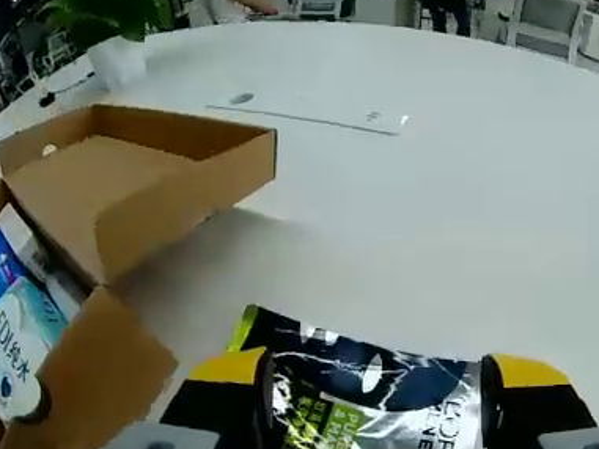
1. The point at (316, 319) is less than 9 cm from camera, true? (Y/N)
N.
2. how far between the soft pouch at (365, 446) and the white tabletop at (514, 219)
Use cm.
22.0
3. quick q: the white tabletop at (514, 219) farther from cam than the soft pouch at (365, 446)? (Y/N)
Y.
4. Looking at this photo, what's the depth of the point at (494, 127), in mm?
350
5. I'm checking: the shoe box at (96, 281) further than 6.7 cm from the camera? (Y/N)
Y.
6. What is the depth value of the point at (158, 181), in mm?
146
